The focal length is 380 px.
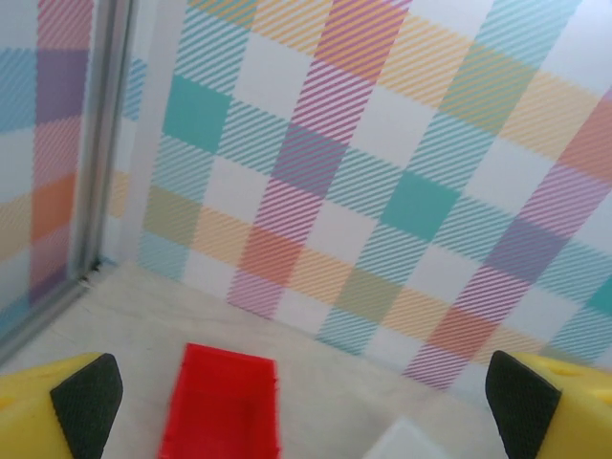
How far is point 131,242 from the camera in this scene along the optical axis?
2.124 ft

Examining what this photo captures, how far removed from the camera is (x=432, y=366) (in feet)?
2.196

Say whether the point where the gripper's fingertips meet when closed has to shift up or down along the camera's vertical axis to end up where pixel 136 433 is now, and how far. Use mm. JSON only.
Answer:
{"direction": "down", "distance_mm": 200}

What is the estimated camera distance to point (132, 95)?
0.538 metres

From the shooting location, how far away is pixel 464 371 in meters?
0.665

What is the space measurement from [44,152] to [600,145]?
0.707 meters

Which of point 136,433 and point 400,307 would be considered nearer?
point 136,433

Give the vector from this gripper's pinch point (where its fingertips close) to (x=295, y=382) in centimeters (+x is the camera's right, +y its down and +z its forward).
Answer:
(-0.8, 19.7, 48.1)

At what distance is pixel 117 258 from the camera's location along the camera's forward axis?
2.189 ft

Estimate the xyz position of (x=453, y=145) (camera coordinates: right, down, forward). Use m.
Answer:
(0.207, -0.115, 0.506)

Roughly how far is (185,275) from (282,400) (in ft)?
0.891

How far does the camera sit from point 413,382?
0.667 metres

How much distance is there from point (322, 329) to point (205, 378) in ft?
0.784

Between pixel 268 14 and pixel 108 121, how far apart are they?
270 mm

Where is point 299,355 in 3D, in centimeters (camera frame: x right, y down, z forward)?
(-0.1, 20.7, 62.5)

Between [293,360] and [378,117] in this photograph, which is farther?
[293,360]

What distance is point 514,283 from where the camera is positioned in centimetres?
57.9

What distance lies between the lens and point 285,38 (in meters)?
0.480

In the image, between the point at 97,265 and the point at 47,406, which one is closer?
the point at 47,406

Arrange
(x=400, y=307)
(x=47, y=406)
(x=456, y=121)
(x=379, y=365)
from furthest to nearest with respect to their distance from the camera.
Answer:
(x=379, y=365) → (x=400, y=307) → (x=456, y=121) → (x=47, y=406)

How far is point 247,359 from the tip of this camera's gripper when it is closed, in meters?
0.430

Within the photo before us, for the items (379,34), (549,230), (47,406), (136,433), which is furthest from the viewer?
(549,230)

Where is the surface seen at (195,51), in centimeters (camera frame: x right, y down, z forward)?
(-14.1, -24.1, 50.1)

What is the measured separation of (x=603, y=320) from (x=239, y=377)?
1.867ft

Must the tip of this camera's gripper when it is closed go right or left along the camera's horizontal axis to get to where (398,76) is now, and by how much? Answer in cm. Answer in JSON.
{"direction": "right", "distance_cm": 12.5}

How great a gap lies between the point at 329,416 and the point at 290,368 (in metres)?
0.092

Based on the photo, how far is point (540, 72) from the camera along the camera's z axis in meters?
0.454
